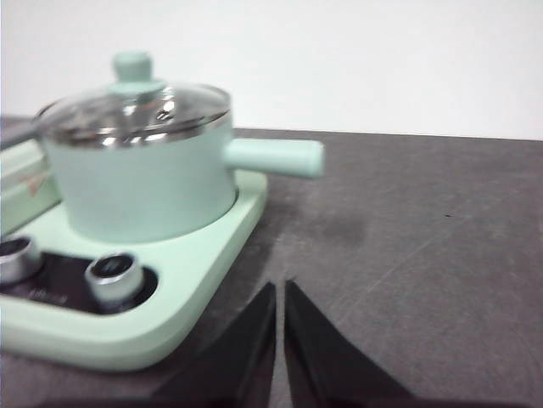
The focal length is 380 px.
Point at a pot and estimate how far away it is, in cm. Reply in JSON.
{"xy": [144, 150], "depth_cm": 27.4}
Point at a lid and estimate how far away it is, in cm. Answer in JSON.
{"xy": [138, 110], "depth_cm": 29.2}
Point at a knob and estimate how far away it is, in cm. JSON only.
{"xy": [114, 276], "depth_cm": 24.1}
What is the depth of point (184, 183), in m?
0.299
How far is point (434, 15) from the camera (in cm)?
59.9
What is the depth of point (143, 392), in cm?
25.2
